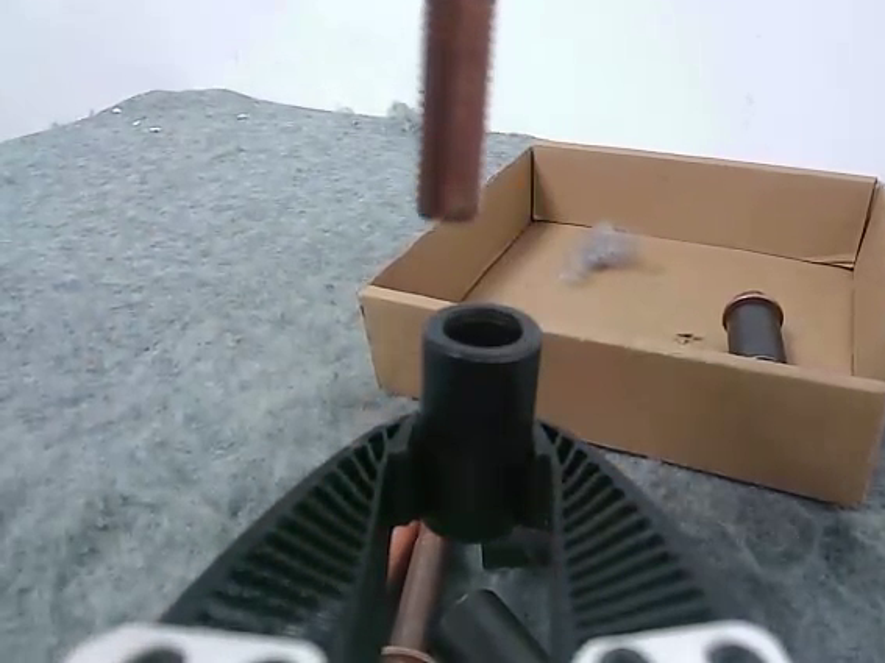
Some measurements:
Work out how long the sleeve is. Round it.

4cm

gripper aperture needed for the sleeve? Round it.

2cm

